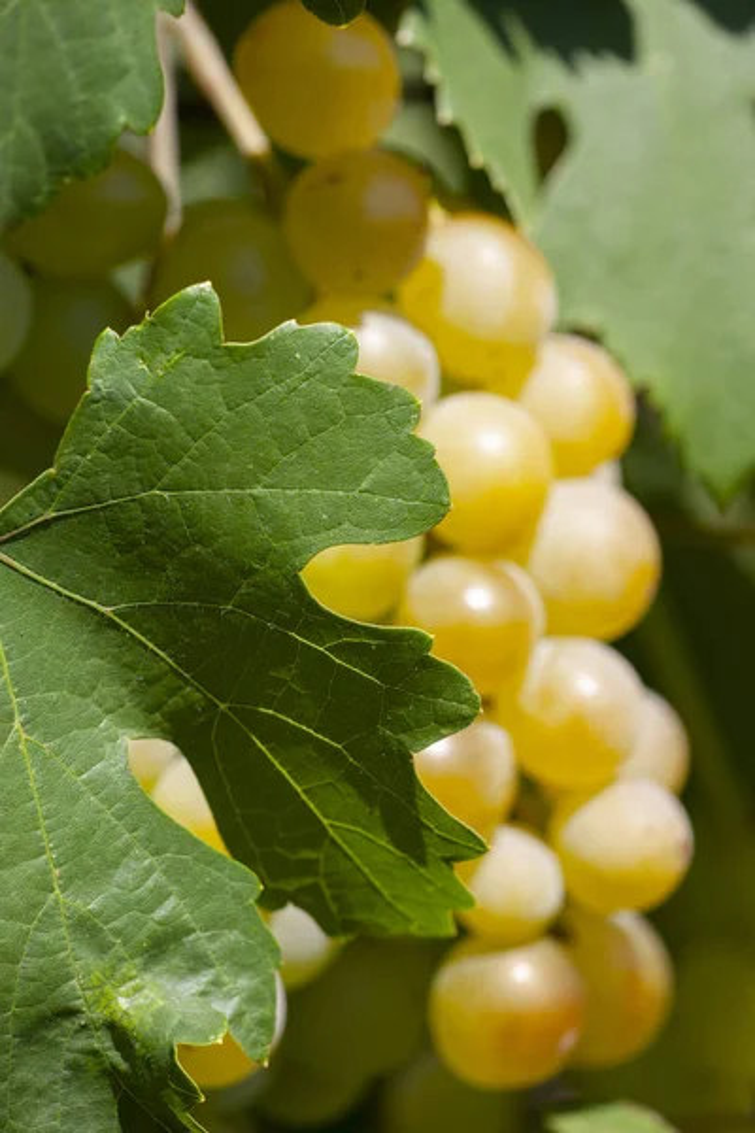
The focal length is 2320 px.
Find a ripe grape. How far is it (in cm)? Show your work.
Location: (482, 301)
Edge pixels: (457, 216), (510, 395)
Span in the image = sqrt((510 - 457)^2 + (395 - 216)^2) = 187 px
Actual span ≈ 1.7 cm
Depth = focal length * actual span / span in the image = 2320 * 1.7 / 187 = 21.1 cm
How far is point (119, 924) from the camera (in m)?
0.176
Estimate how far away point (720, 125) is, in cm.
24.9
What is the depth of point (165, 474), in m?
0.175
